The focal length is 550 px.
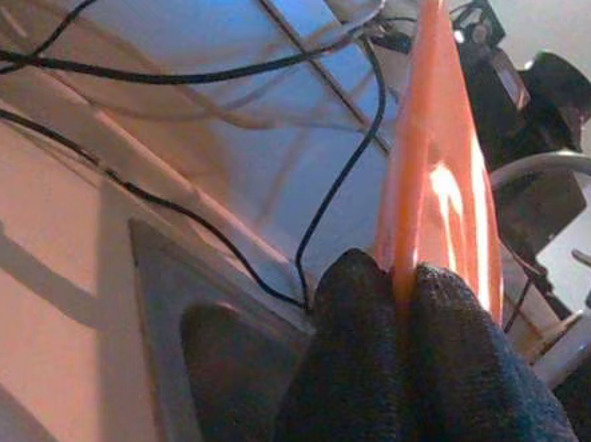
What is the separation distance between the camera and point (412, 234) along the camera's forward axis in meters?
0.091

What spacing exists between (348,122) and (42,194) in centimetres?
29.0

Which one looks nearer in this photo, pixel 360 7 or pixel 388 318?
pixel 388 318

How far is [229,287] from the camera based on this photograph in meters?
0.495

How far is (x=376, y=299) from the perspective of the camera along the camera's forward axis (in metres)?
0.077

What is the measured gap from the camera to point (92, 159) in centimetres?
45.7

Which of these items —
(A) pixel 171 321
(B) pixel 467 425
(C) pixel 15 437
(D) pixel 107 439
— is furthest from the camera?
(A) pixel 171 321

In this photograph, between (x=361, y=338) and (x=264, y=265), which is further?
(x=264, y=265)

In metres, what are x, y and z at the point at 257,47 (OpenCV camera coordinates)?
(-0.032, -0.150, 0.476)

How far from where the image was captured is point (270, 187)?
55.8 cm

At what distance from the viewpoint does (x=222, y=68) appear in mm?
479

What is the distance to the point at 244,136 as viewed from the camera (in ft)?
1.710

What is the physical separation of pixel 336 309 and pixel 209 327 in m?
0.353

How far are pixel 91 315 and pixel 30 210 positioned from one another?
82 mm

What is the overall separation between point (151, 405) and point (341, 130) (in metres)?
0.344

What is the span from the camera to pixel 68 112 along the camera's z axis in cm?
45.1

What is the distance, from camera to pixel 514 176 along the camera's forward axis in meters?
0.556

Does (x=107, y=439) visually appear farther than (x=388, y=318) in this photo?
Yes

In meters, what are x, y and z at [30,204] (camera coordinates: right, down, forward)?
(-0.160, -0.009, 0.339)

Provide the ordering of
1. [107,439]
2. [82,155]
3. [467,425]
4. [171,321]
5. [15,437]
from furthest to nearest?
[82,155]
[171,321]
[107,439]
[15,437]
[467,425]

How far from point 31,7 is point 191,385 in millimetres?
298

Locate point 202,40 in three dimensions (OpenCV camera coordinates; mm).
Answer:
(-77, -150, 461)

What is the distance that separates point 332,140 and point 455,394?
0.496m
